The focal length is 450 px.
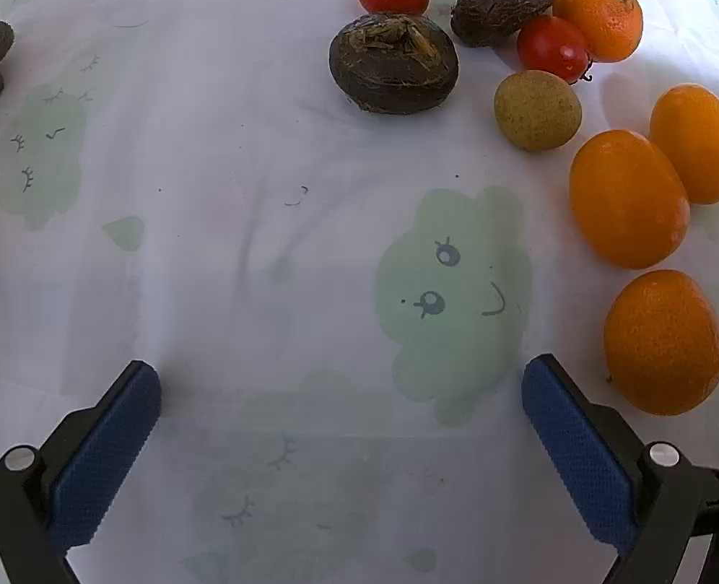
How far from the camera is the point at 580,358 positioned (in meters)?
0.117

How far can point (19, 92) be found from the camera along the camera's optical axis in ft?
0.452

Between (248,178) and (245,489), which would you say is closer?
(245,489)

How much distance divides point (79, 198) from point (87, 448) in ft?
0.300

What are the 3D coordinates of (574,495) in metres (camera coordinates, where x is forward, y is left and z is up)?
(0.082, -0.047, -0.046)

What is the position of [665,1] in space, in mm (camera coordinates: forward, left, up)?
(166, -180, 157)

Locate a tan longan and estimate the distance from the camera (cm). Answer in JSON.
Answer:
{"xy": [536, 110], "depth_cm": 11.8}

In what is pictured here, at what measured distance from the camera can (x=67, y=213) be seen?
0.407 ft

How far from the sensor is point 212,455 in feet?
0.357

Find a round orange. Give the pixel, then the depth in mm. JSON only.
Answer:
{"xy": [664, 341], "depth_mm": 91}

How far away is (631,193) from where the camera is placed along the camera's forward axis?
0.102 m

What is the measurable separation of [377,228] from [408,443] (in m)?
0.060

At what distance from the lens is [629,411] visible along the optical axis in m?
0.114

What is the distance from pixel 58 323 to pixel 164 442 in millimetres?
51

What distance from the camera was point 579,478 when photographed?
0.081 m

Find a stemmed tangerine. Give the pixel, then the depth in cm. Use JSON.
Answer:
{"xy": [599, 15], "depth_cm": 12.3}

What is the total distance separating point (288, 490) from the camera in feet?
0.352

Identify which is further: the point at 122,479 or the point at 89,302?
the point at 89,302

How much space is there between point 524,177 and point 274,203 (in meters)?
0.079
